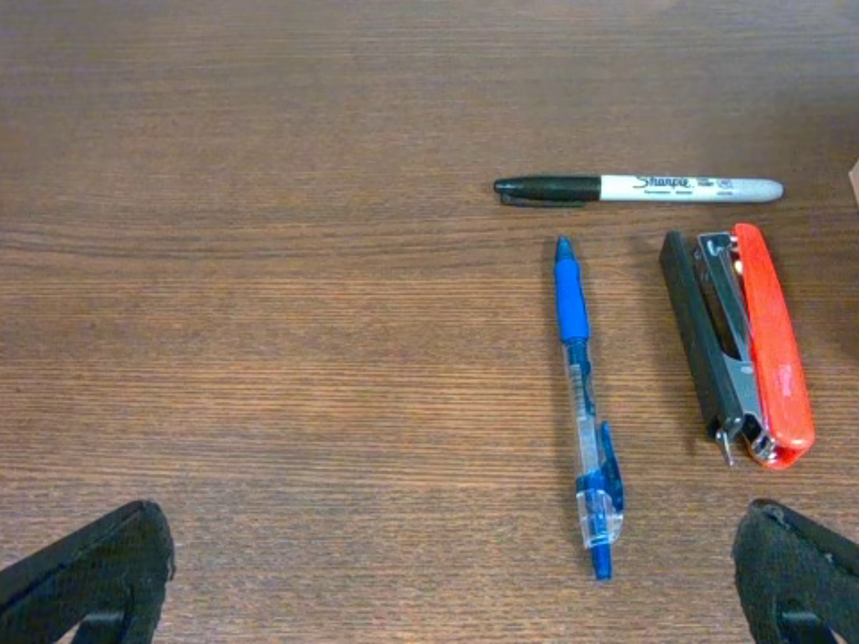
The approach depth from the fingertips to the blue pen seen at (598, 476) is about 0.086m.
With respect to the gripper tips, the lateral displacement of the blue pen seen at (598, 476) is 0.049m right.
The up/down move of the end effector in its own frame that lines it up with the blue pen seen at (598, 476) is 0.064m down.
